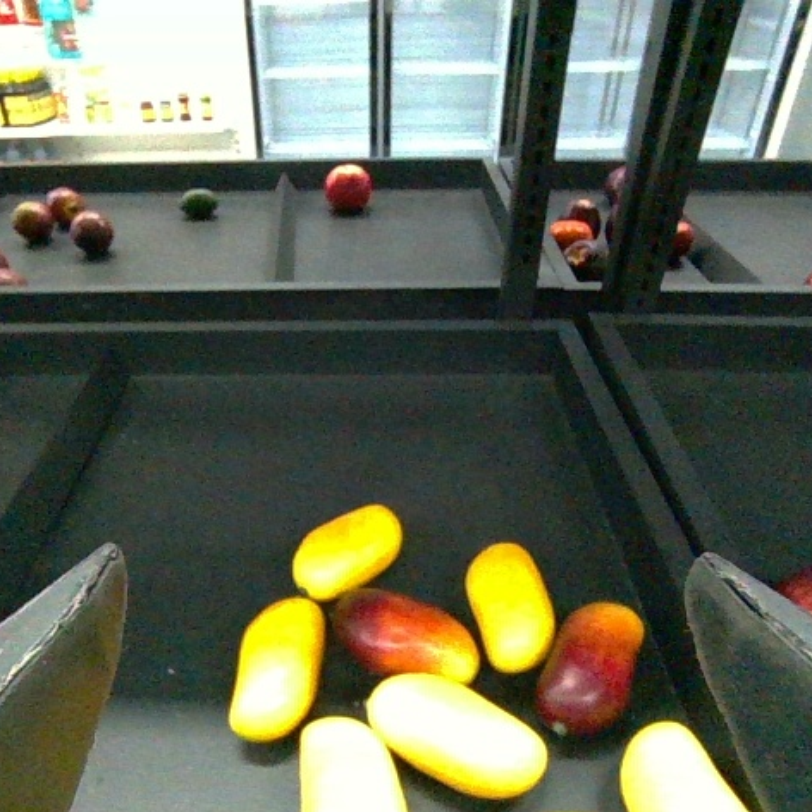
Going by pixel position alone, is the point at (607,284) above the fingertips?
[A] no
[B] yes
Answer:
B
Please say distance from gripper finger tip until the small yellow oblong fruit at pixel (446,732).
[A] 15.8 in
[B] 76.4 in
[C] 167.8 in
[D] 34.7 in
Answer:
A
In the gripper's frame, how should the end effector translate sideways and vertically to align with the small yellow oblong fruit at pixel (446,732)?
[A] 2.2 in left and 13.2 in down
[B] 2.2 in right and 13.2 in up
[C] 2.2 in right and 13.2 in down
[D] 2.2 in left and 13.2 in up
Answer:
C
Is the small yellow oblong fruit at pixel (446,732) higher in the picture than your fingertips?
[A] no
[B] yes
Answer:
A
